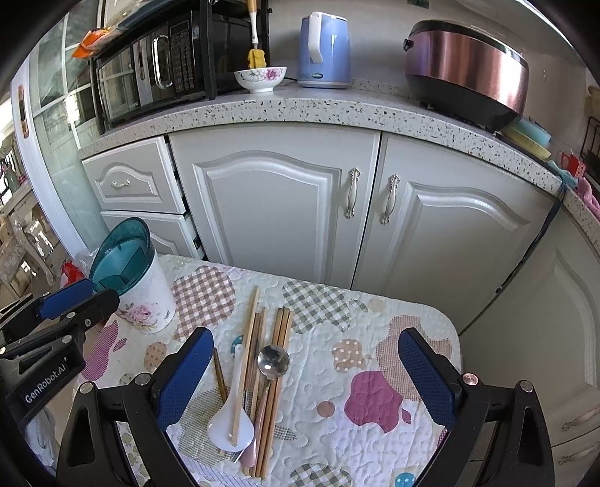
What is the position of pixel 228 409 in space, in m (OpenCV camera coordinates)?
(-0.085, 0.165, 0.220)

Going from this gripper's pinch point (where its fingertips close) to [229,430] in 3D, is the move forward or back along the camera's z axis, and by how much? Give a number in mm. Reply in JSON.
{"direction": "forward", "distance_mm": 68}

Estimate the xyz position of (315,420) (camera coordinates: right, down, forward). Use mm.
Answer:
(16, 183, 230)

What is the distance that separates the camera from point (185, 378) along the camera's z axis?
0.077 m

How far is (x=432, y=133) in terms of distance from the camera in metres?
0.273

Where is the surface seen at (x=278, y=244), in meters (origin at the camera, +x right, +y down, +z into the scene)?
(-0.059, -0.053, 0.564)

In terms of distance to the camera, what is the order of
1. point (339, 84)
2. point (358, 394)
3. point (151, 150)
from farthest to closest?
point (339, 84) > point (151, 150) > point (358, 394)

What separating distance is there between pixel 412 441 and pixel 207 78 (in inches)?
28.97

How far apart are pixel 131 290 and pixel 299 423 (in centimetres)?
25.8

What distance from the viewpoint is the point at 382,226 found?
45.3 cm

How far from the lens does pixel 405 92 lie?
544 millimetres

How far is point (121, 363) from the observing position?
0.257 meters

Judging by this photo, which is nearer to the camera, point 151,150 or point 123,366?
point 123,366

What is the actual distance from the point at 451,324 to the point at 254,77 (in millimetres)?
615

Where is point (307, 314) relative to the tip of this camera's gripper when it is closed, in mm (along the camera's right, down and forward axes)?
(6, 34, 202)

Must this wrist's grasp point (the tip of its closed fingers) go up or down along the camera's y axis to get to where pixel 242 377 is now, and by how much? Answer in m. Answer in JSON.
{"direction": "down", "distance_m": 0.099}

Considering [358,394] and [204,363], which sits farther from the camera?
[358,394]

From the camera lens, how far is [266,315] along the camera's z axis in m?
0.327

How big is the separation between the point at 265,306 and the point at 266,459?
219 mm

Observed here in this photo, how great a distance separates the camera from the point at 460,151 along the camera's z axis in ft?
0.934

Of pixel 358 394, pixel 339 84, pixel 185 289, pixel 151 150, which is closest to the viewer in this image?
pixel 358 394

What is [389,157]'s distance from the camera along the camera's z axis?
343mm

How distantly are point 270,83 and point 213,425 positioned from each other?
0.626 meters

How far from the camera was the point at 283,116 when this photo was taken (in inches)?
12.37

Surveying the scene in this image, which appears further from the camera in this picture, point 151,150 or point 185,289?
point 151,150

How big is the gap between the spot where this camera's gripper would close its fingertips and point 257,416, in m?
0.179

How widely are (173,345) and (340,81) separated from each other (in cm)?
72.2
